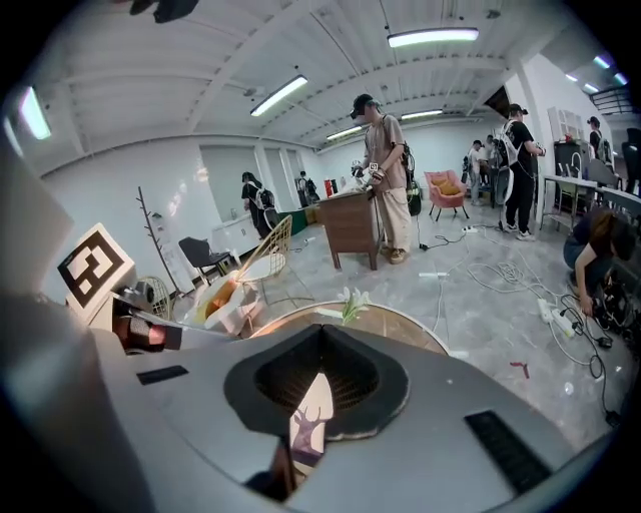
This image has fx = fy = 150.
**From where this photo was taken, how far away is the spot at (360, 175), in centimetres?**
Roughly 127.2 centimetres.

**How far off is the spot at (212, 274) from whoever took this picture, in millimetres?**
Approximately 2587 millimetres.

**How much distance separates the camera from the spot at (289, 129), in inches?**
Approximately 147.9 inches.

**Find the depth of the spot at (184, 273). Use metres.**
Around 2.122 metres.

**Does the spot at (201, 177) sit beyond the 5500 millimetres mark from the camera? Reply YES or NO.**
NO

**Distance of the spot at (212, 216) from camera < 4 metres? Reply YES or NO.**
YES

